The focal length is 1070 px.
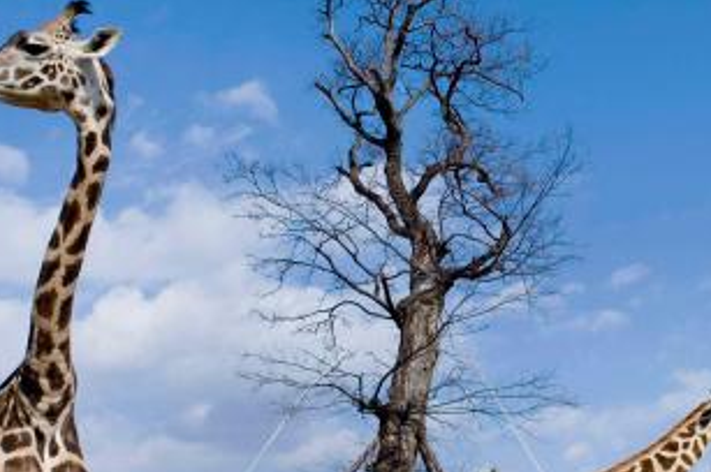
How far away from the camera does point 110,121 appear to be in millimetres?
5910

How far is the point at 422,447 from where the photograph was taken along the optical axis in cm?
1500

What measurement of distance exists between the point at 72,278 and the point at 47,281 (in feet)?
0.41

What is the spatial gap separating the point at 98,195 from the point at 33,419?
1202mm

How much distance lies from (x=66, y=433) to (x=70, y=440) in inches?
1.7

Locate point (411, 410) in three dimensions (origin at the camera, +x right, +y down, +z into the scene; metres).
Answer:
(0.81, 2.54, 15.41)

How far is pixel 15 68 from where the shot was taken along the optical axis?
5770 millimetres

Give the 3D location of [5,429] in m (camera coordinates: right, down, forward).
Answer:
(-1.75, 0.98, 5.54)

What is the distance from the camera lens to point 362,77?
1765 centimetres

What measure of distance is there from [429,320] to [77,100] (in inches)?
431

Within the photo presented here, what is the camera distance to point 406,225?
17174 millimetres

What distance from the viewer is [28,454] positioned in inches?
211

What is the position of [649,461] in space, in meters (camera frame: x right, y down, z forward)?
(2.69, 2.07, 9.50)

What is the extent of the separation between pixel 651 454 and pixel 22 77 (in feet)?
21.1

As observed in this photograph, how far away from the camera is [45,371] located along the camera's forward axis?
5.58 meters

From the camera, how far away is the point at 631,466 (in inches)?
372

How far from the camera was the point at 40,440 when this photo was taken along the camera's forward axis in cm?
545

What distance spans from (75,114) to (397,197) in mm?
11657
